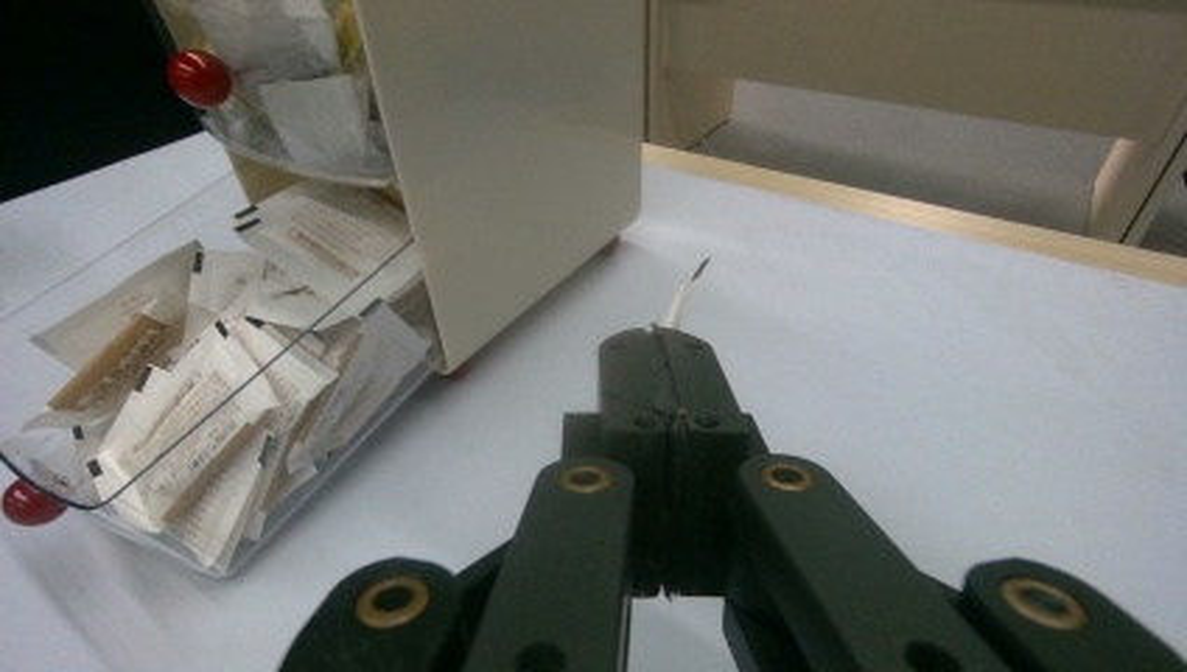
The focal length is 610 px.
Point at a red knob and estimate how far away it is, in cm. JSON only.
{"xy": [200, 77], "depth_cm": 19.1}
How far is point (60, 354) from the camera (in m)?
0.235
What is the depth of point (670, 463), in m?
0.082
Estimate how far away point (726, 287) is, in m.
0.325
